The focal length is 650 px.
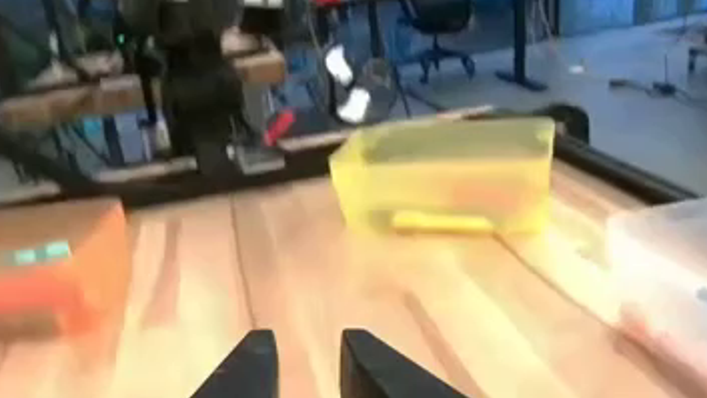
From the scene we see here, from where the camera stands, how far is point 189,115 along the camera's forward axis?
2.315ft

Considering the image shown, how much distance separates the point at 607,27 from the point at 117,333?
6.076 meters

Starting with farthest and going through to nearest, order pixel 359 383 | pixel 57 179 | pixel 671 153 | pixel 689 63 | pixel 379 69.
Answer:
pixel 689 63 > pixel 379 69 > pixel 671 153 > pixel 57 179 > pixel 359 383

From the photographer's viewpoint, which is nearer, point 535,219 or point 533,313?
point 533,313

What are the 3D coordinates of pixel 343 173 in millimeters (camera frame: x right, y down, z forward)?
(-11, -22, 585)

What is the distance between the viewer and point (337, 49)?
4.012 m

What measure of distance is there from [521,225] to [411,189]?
9.5 cm

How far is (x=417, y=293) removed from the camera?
48.8cm

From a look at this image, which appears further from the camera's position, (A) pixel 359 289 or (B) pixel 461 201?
(B) pixel 461 201

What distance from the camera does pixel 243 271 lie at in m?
0.549

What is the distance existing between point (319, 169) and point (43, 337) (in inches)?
15.07

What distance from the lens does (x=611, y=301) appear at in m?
0.453

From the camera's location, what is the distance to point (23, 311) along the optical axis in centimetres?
46.2

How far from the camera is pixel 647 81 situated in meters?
4.537

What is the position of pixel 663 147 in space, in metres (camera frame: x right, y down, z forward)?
(1.465, -0.239, 3.392)

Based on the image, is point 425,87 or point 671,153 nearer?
point 671,153

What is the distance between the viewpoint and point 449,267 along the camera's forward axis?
1.714 ft

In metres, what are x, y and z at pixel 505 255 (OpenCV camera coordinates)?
(0.117, 0.045, 0.532)

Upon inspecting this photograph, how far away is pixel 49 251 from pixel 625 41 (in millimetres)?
5783

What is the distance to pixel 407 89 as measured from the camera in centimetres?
526.9

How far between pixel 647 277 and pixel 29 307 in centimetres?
41.5

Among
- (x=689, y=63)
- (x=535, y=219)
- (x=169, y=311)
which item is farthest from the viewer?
(x=689, y=63)

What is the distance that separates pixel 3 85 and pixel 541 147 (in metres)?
1.595
